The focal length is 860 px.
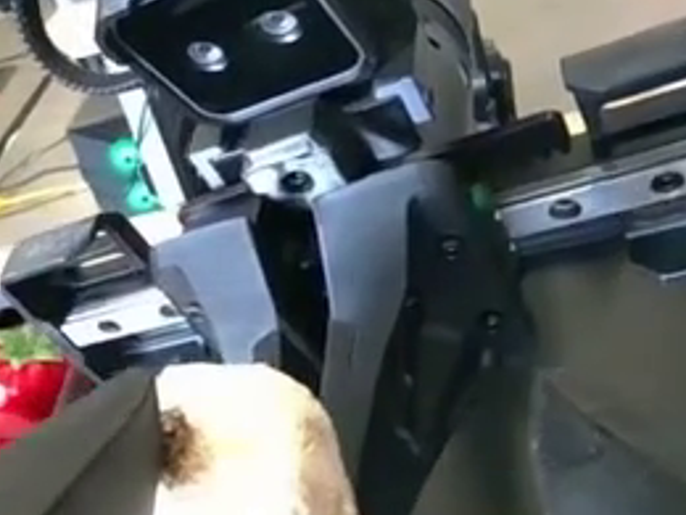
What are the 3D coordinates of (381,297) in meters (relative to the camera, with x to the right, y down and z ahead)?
(0.007, 0.008, 0.166)

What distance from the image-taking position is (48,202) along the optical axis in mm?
2906

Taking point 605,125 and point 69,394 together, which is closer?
point 605,125

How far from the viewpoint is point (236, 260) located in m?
0.18

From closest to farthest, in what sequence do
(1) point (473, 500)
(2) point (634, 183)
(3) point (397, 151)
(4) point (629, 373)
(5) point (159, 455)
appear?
(5) point (159, 455)
(2) point (634, 183)
(3) point (397, 151)
(1) point (473, 500)
(4) point (629, 373)

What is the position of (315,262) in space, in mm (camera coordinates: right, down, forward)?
(-7, 1, 194)

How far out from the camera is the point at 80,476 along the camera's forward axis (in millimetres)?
72

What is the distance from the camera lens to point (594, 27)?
277.3cm

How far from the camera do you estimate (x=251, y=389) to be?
116 millimetres

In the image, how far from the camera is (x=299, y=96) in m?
0.19

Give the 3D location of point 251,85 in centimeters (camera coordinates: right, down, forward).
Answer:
(-2.0, -3.8, 18.8)

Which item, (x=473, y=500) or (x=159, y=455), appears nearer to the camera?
(x=159, y=455)

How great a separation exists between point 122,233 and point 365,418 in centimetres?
9.9

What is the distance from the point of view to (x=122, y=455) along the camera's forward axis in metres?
0.08

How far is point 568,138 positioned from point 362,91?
0.04 meters

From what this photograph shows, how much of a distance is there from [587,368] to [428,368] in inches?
11.60

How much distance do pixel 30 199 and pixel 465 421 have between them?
2.80 m

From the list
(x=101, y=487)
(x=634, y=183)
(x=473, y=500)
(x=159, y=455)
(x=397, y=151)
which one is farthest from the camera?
(x=473, y=500)

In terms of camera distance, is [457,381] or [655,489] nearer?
[655,489]

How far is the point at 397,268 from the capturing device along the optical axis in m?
0.17

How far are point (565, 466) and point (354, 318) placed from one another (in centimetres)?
7.3

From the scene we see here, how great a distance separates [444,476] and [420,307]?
0.846 feet

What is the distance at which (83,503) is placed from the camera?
0.07m
